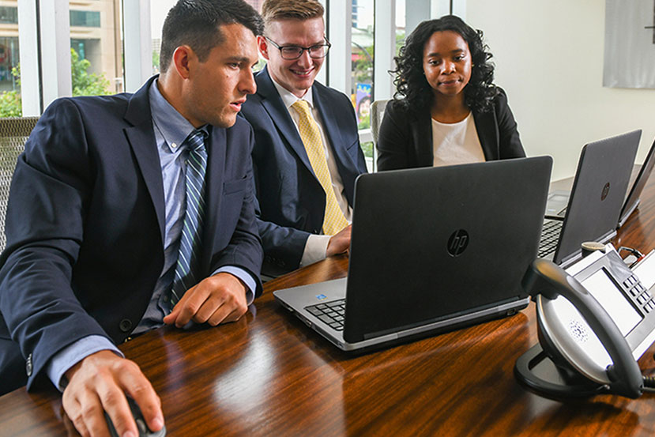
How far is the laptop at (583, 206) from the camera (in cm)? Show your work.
Opposite edges: (601, 139), (567, 266)
Physical size: about 28.6 cm
Size in the image = sqrt((601 - 567)^2 + (266 - 139)^2) = 131 px
Focal length: about 640 px
Depth = focal length * physical size / size in the image = 640 * 28.6 / 131 = 139.7 cm
